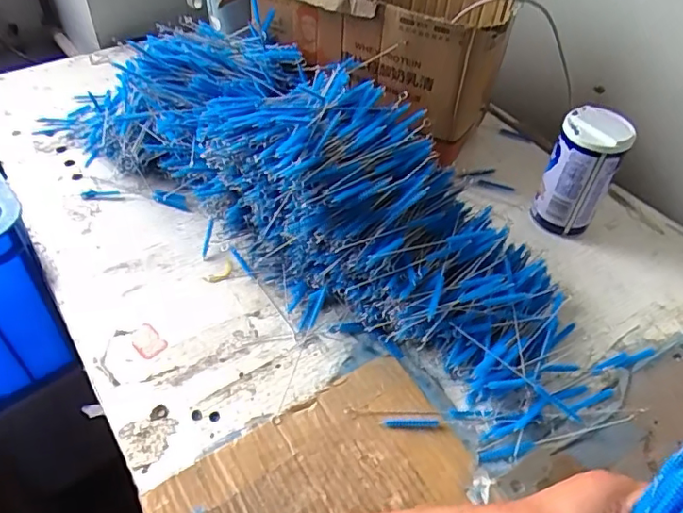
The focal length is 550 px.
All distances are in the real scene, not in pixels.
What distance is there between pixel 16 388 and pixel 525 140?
69.5 cm

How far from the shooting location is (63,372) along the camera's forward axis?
67.4 cm

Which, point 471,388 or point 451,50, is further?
point 451,50

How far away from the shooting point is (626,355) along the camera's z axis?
498 millimetres

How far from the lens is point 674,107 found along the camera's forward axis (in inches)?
25.08

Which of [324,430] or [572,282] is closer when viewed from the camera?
[324,430]

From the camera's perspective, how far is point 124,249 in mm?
573

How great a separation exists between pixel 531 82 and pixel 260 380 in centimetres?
48.4

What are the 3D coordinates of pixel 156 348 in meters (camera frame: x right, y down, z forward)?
(-0.165, 0.082, 0.492)

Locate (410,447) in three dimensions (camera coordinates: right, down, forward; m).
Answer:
(0.054, 0.149, 0.431)

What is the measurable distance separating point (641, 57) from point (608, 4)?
0.09 m

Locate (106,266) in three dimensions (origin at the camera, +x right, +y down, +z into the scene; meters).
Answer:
(-0.238, 0.010, 0.559)

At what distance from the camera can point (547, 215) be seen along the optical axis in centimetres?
60.8

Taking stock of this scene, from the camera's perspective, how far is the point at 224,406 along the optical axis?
0.46 meters

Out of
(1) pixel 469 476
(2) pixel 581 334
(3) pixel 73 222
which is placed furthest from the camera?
(3) pixel 73 222

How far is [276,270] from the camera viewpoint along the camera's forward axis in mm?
537

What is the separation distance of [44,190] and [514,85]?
574 mm

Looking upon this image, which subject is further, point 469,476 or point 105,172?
point 105,172

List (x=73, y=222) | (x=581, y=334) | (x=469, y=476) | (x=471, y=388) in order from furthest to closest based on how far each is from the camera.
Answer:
(x=73, y=222) > (x=581, y=334) > (x=471, y=388) > (x=469, y=476)

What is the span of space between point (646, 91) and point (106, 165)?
25.50 inches

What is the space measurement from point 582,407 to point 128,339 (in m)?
0.40

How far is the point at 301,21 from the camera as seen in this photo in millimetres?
604

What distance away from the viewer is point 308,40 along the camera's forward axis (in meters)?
0.62
